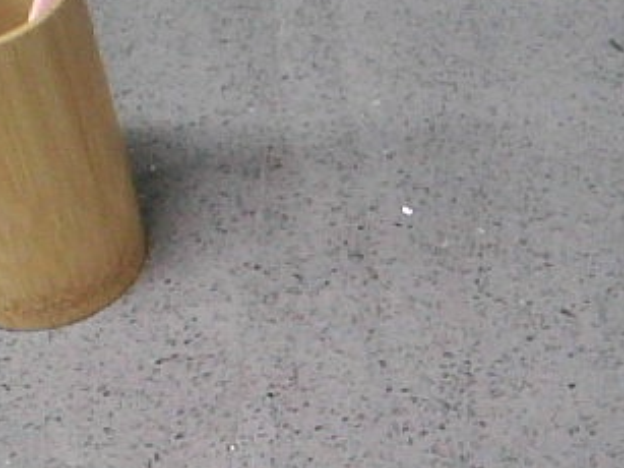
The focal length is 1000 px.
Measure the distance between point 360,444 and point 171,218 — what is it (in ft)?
0.445

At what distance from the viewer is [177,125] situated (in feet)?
1.527

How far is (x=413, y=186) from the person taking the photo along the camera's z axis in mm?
431

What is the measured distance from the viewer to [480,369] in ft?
1.187

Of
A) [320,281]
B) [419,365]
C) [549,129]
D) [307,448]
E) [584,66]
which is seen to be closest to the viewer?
[307,448]

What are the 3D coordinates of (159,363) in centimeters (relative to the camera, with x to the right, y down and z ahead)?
(-5.7, 4.8, 37.0)

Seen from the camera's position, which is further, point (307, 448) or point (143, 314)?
point (143, 314)

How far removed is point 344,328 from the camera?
0.378m

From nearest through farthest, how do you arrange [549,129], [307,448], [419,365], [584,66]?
1. [307,448]
2. [419,365]
3. [549,129]
4. [584,66]

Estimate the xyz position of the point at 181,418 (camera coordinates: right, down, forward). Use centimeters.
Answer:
(-4.6, 6.5, 35.2)

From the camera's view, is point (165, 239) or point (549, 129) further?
point (549, 129)

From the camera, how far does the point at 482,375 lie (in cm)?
36.0

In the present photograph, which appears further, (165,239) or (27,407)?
(165,239)

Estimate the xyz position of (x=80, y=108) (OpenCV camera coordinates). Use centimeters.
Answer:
(-7.5, -4.1, 32.7)

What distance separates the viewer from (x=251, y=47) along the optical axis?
1.660 feet

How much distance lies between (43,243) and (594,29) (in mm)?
299

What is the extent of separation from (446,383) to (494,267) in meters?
0.060

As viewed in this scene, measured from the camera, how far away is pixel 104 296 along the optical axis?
38.4 centimetres

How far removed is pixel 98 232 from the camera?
36.3 centimetres

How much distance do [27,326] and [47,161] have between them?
0.082 meters

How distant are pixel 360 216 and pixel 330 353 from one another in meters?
0.073

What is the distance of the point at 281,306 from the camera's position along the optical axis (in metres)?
0.386

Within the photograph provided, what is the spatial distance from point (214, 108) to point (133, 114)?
3.8cm
